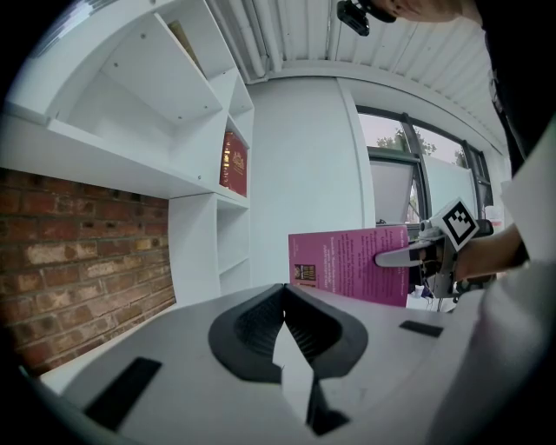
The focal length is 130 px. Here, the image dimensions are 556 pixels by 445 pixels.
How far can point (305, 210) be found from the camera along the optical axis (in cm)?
94.0

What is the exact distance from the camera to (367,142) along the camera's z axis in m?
1.28

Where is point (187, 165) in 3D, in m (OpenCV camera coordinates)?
(-0.327, -0.191, 0.383)

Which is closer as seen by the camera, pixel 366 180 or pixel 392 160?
pixel 366 180

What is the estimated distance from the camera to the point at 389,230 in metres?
0.20

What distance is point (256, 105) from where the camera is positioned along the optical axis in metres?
1.02

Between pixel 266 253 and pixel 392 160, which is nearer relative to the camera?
pixel 266 253

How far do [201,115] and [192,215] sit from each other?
0.39 m

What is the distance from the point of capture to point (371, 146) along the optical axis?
117.6 cm

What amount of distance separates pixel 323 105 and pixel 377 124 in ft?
3.23

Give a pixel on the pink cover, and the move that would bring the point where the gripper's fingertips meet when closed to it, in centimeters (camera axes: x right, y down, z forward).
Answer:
(347,266), offset (12.0, 3.6, 12.1)

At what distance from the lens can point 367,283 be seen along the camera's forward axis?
0.20m

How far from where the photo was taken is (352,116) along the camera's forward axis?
0.91m

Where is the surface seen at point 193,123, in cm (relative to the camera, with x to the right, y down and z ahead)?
(-34.0, -37.5, 38.6)

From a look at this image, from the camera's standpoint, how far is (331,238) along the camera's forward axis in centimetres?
25.9

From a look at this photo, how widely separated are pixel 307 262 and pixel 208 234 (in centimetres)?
30.1

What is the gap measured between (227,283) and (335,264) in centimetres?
63.4

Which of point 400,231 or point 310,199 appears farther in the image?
point 310,199
